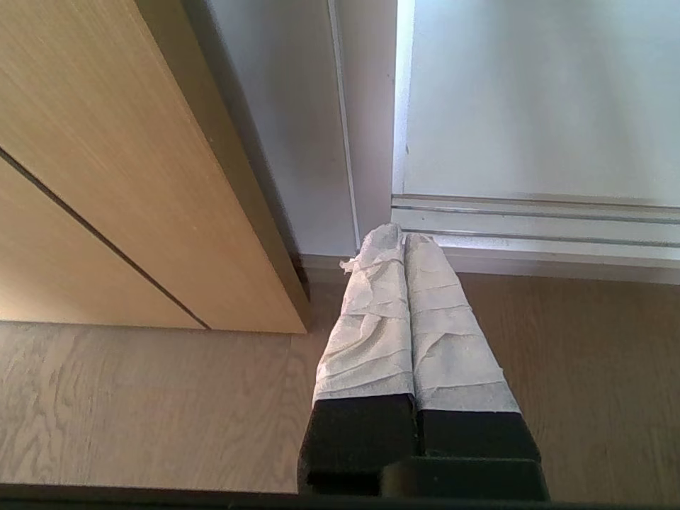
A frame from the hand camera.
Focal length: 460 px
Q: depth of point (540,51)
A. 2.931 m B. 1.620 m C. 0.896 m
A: C
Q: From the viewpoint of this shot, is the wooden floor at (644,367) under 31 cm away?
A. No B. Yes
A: A
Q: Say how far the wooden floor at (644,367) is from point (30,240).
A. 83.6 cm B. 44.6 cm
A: A
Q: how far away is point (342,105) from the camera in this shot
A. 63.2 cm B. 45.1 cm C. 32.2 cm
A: B
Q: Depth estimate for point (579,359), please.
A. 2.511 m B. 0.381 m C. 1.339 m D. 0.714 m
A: D
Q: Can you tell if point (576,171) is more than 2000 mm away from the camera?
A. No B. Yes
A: A
